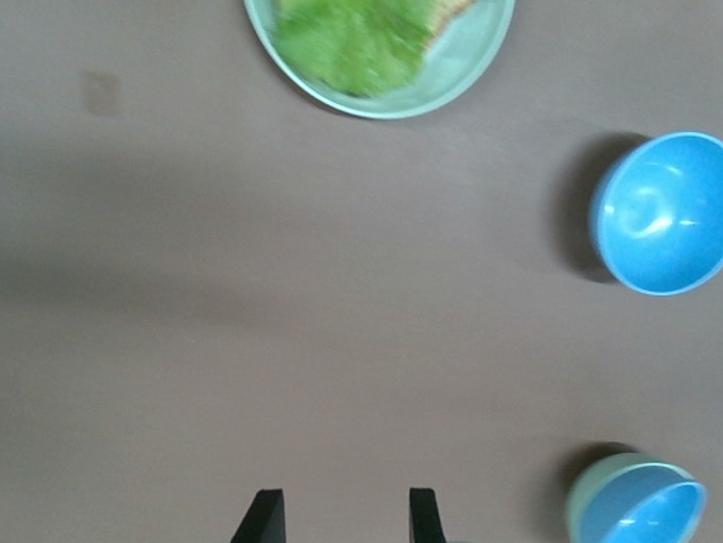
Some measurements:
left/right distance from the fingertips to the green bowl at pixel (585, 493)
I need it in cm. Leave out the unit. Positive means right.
21.0
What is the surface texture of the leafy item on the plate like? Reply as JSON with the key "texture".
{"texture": "ruffled"}
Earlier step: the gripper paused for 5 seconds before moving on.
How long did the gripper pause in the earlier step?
5 seconds
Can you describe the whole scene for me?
The camera looks down at a plain grey-brown surface holding a few pieces of tableware. A light green plate with something leafy and green on it is partly in view at the top, and there are blue bowls on the right, one of them sitting inside a pale green one. Two dark gripper fingers show at the bottom edge.
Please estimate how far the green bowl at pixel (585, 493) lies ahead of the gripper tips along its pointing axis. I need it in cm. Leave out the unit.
35.6
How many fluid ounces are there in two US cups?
There are 16 US fluid ounces in two US cups.
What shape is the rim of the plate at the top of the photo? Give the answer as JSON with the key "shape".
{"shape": "round"}
